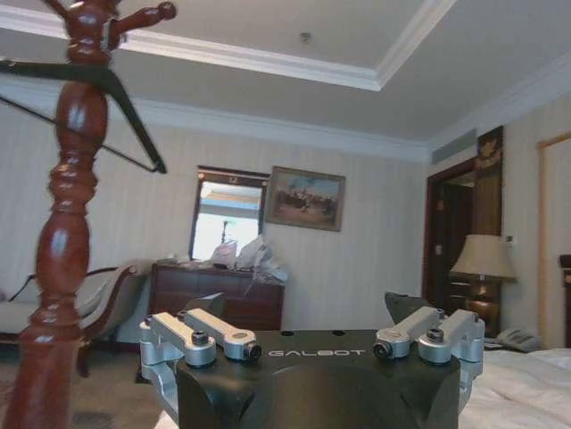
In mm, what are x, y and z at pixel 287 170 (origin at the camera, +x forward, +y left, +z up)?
(3763, -3, 520)

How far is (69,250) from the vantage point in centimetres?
57.7

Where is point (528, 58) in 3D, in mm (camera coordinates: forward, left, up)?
(2372, -1638, 1090)

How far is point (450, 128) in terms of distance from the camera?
3510 millimetres

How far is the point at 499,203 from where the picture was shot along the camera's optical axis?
2782 millimetres

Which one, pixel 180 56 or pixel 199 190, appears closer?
pixel 180 56

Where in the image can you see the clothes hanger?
(117, 94)

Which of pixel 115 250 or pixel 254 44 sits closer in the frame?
pixel 254 44

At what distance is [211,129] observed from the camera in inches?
145.70

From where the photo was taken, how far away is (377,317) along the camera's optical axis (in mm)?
3719

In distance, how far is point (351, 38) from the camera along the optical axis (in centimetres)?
252.2

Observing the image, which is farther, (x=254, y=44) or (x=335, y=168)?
(x=335, y=168)

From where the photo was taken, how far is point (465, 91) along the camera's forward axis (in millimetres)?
2850

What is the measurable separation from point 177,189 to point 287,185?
3.735 ft

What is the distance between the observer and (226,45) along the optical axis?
2.735 m

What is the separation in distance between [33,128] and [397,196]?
3.814 metres

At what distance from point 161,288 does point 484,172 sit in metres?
2.916

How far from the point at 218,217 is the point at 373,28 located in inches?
85.23
